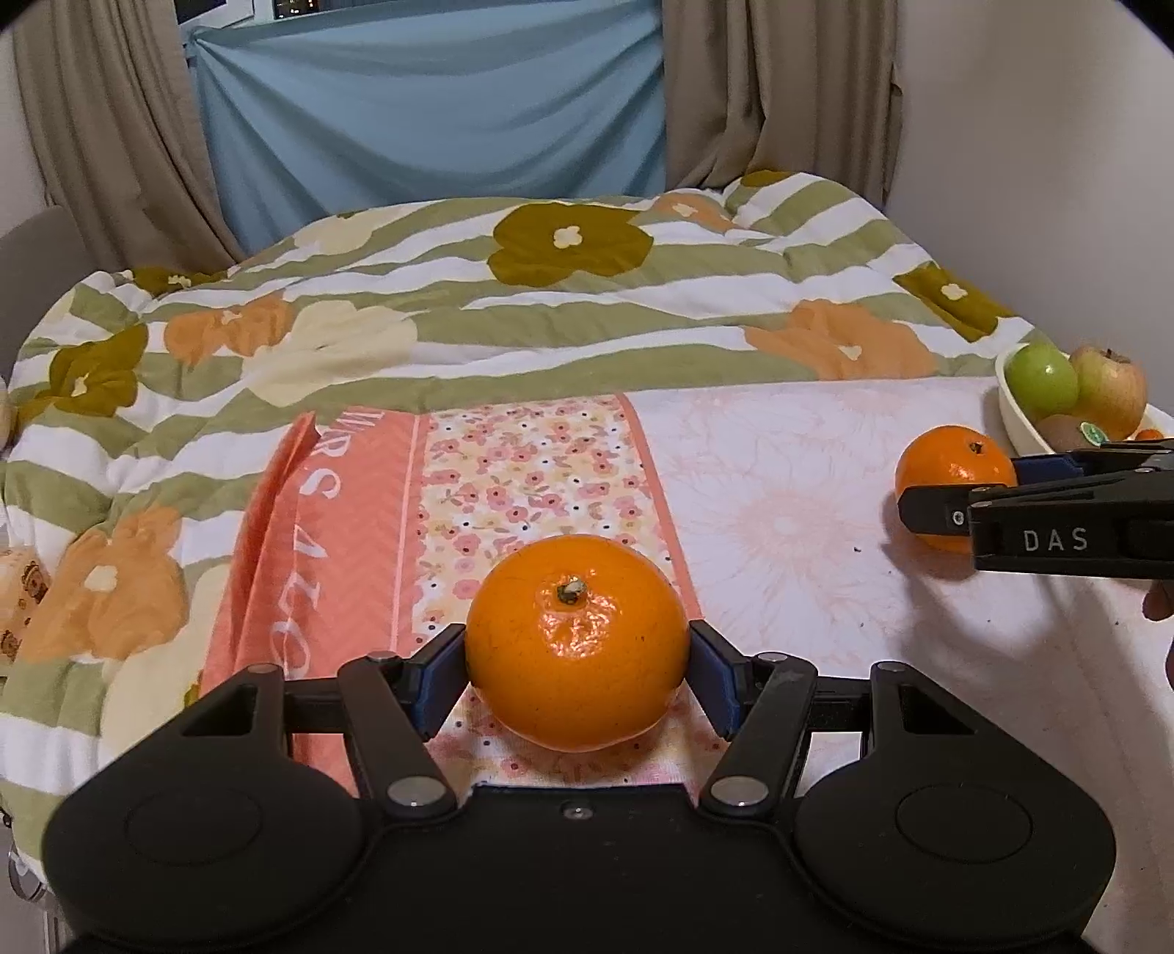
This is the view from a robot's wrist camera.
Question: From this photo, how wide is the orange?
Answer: Approximately 5.7 centimeters

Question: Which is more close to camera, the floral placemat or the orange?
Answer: The orange

